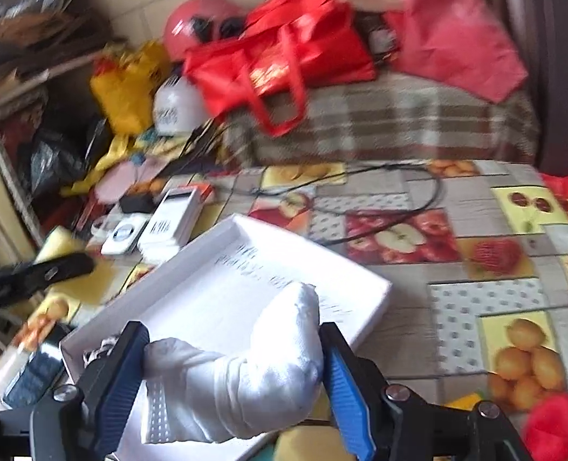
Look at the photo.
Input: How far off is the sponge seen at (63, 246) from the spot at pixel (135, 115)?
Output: 30.3 inches
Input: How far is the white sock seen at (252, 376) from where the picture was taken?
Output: Approximately 3.9 inches.
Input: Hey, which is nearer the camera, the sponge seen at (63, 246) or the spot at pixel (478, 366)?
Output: The sponge seen at (63, 246), by the look of it.
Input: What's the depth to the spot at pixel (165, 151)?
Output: Maybe 33.3 inches.
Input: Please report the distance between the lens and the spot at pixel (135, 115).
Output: Maybe 33.0 inches.
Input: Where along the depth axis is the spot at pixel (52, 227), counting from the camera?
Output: About 39.3 inches.
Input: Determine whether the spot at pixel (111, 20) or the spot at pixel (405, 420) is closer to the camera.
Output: Going with the spot at pixel (405, 420).
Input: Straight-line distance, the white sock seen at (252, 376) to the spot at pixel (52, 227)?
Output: Estimated: 48.0 inches.
